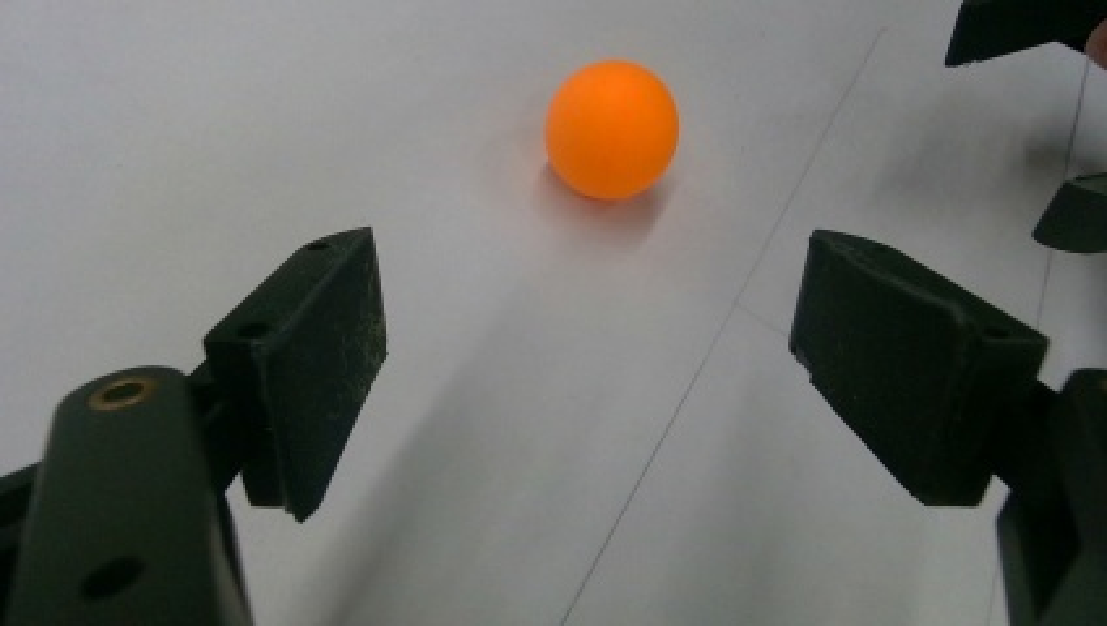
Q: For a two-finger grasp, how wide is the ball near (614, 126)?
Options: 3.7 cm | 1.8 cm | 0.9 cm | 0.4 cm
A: 3.7 cm
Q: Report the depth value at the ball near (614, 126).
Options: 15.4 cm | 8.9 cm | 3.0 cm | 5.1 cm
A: 15.4 cm
